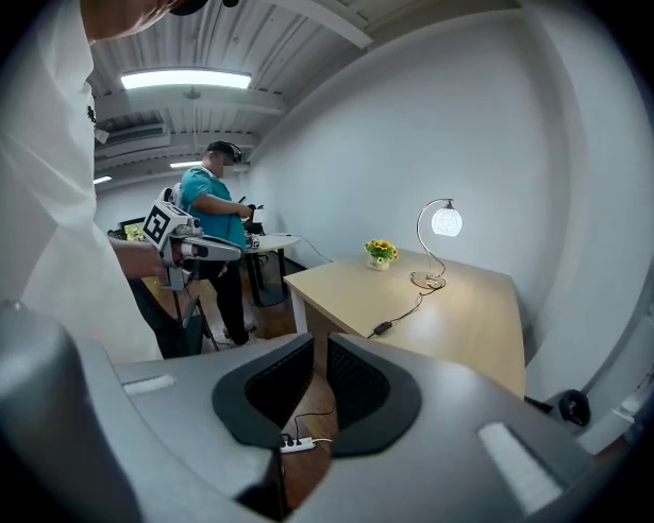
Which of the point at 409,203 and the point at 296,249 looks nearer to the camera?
the point at 409,203

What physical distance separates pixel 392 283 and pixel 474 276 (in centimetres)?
52.1

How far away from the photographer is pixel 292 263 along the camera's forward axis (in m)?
2.965

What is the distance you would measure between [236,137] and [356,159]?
10.587 ft

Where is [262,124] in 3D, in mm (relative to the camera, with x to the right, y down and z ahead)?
(-1341, -2820, 2568)

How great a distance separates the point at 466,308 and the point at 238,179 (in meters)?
5.623

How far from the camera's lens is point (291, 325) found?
4.812ft

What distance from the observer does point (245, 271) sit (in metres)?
2.711

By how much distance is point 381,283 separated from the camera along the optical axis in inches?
28.78

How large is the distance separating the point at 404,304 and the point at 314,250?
1.869 meters

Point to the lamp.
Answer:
(445, 218)

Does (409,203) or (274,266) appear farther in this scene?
(274,266)

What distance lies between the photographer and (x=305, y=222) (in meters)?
2.340

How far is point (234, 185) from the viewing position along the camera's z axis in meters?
4.190

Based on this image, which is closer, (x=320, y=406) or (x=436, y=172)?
(x=320, y=406)

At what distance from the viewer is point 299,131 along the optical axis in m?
1.911

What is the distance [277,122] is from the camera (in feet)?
6.933

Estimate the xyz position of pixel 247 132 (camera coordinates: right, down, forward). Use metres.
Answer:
(-1.816, -2.934, 2.822)
